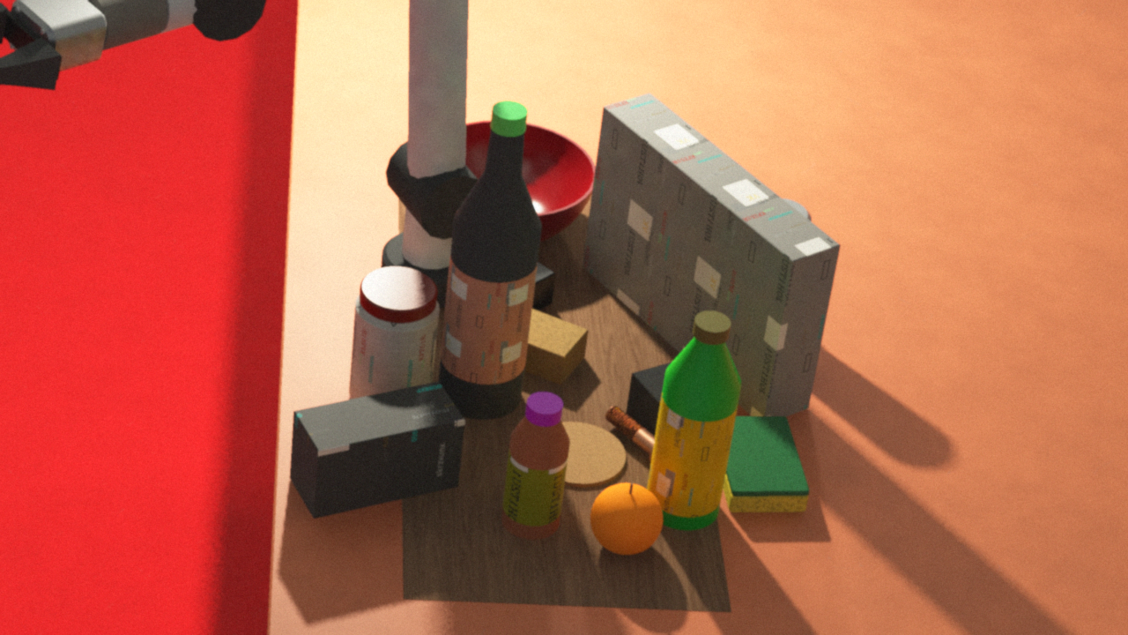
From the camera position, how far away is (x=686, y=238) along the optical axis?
2.527 meters

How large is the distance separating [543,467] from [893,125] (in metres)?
0.815

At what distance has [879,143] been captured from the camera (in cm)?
292.5

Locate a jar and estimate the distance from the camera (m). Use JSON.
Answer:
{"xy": [393, 332], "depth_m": 2.399}

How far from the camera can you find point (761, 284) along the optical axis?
8.042 ft

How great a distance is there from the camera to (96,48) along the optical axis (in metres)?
2.312

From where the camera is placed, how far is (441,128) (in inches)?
98.47

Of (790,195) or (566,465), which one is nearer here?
(566,465)

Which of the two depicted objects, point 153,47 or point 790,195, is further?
point 153,47

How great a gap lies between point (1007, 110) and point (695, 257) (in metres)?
0.626

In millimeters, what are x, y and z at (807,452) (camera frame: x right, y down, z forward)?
(218, 121, 2488)

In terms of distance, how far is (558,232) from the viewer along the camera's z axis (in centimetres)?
267.7

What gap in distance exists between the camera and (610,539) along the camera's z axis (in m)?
2.321

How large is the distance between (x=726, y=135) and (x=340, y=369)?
1.931 feet

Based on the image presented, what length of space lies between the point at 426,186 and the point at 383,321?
180 mm

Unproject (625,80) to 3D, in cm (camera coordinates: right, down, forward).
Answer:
(6.5, -25.3, 297.4)

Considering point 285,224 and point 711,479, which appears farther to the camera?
point 285,224

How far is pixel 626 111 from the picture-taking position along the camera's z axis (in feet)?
8.444
